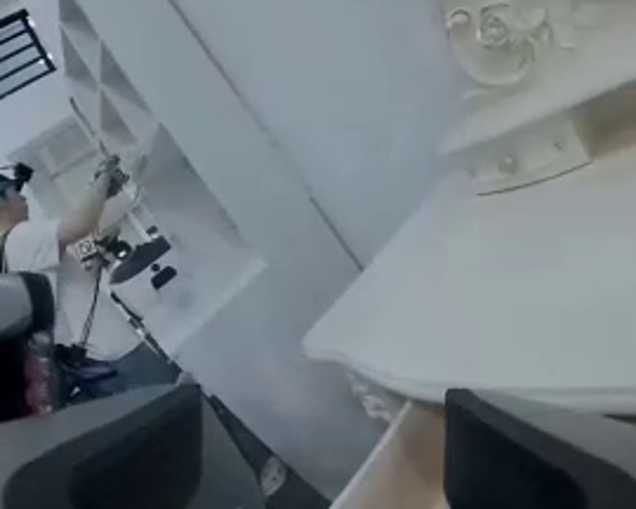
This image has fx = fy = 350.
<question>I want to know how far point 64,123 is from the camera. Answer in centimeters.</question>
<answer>About 242.5 cm.</answer>
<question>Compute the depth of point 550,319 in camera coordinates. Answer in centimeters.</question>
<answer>About 23.8 cm.</answer>
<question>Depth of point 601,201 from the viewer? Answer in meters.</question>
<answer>About 0.291 m.</answer>
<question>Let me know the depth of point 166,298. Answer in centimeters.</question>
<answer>About 202.3 cm.</answer>
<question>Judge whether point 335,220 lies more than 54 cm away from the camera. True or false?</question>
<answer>True.</answer>
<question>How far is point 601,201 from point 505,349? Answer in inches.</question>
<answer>About 7.4 in.</answer>
